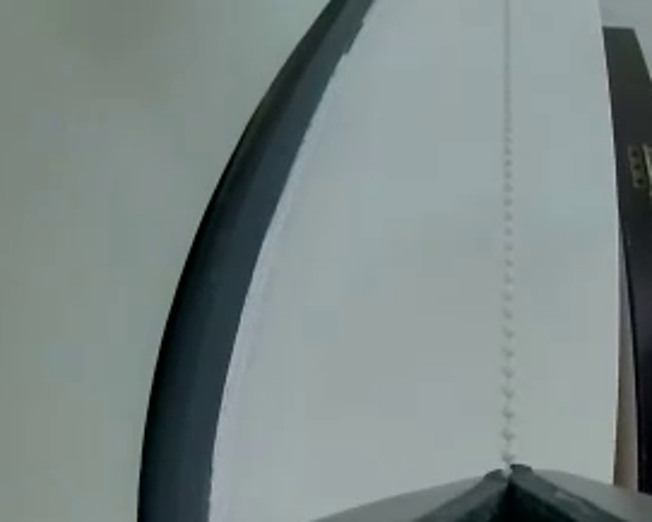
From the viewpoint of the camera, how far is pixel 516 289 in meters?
0.193

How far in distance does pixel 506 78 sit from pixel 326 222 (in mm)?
191

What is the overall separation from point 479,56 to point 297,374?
0.985 feet

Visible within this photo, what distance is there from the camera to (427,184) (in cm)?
25.2

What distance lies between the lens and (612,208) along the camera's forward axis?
18.3 centimetres

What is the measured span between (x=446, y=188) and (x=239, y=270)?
0.153m

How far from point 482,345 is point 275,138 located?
0.715 ft

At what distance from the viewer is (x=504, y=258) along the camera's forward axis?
0.671 ft

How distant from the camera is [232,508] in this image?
0.224 metres

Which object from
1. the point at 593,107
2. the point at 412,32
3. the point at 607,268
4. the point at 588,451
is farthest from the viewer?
the point at 412,32

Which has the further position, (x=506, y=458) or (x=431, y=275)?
(x=431, y=275)

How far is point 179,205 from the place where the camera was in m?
0.249

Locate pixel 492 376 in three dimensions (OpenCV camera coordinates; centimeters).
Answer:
(8.8, 6.5, 18.1)

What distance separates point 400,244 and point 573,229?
11.5 cm

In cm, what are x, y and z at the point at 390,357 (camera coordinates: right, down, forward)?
(3.6, 5.7, 21.4)

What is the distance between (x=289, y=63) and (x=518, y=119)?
0.198m

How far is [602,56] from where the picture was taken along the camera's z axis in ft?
0.774

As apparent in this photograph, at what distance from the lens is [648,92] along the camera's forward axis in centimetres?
26.7

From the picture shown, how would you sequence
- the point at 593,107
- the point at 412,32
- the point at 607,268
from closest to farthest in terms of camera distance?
the point at 607,268 → the point at 593,107 → the point at 412,32

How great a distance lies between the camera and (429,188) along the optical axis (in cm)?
24.9

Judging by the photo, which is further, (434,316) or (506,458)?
(434,316)

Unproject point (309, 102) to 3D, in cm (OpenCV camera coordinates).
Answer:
(-2.0, -13.5, 32.1)
